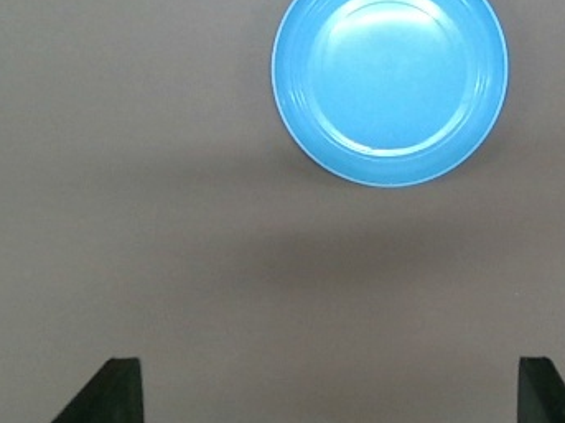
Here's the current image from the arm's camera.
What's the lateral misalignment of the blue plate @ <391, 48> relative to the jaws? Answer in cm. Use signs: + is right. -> 2.6
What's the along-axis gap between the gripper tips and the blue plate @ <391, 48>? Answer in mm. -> 392
